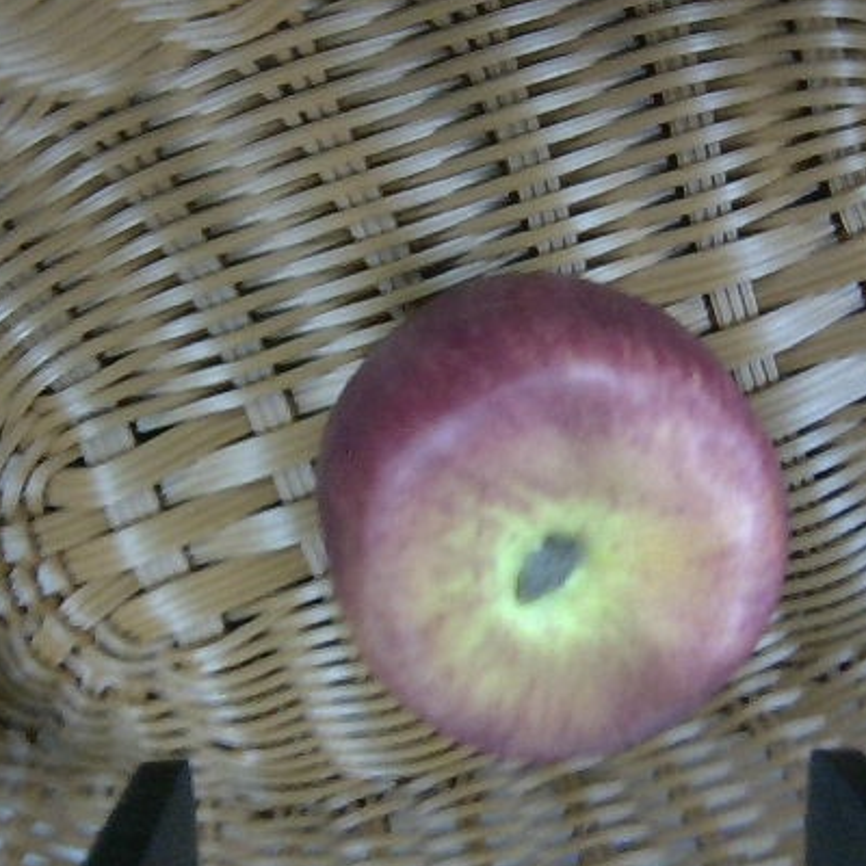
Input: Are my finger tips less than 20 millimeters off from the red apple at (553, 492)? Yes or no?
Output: no
